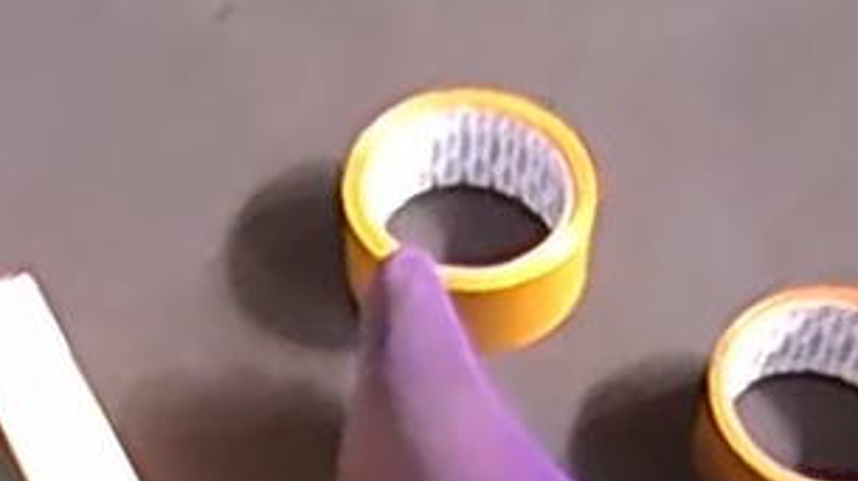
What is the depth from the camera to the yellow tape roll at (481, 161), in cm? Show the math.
Opposite edges: (485, 87), (485, 352)
Actual size across the line of sight ≈ 10.2 cm
Size in pixels = 352 − 87 = 265 px
Focal length ≈ 1960 px
Distance = focal length × actual size / size in pixels = 1960 × 10.2 / 265 = 75.4 cm
